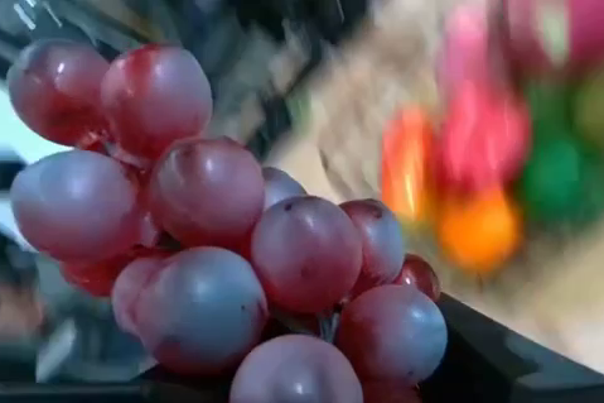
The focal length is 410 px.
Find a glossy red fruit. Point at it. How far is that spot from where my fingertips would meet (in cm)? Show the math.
Where the fingertips would meet: pixel (349, 295), depth ≈ 10.9 cm
Glossy red fruit: pixel (56, 73), depth ≈ 8.2 cm
Forward = object depth − fingertip depth = 8.2 − 10.9 = -2.7 cm
Right of the fingertips ≈ -6.2 cm
Down from the fingertips ≈ -4.9 cm
Straight-line distance = √(forward² + right² + down²) = √((-2.7)² + (-6.2)² + (-4.9)²) = 8.4 cm
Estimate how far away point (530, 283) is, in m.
0.336
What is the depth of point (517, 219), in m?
0.335
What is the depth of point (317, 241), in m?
0.072
